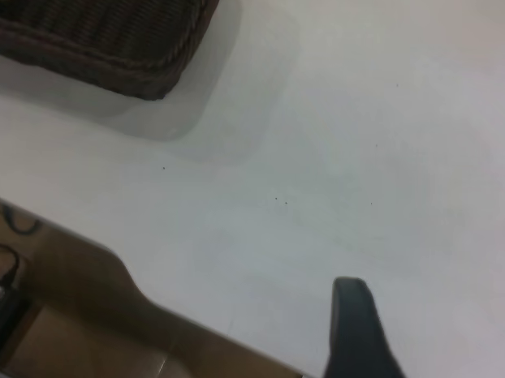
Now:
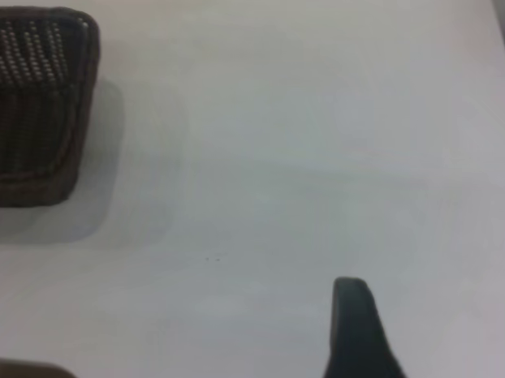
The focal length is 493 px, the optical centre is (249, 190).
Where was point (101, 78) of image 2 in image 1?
out of view
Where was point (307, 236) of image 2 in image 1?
[386, 208]
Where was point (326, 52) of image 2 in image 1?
[470, 21]
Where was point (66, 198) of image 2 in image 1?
[162, 98]
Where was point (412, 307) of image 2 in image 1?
[473, 313]
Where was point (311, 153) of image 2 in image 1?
[418, 125]
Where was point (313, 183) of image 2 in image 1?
[410, 157]
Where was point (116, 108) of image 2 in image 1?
[234, 21]
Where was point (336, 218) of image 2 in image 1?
[423, 200]
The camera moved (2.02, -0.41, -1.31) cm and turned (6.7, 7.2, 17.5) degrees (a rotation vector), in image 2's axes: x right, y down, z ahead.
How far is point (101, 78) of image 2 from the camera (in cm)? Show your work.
Match in image 1: out of view, so can't triangulate
Depth by eye ~ 56.1 cm
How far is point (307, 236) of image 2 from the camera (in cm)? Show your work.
Match in image 1: (386, 208)
Lens distortion: small
Corrected for the turn = (386, 208) rotated by (-6.7, -7.2, -17.5) degrees = (330, 232)
Shift in x = 330 - 307 = 23 px
Pixels from centre = 330 - 249 = 81 px
Depth = (focal length * move right - pixels from centre * move ahead) / shift = (493 * 2.02 - 81 * (-1.31)) / 23 = (995.86 - (-106.11)) / 23 = 1101.97 / 23 = 47.9 cm
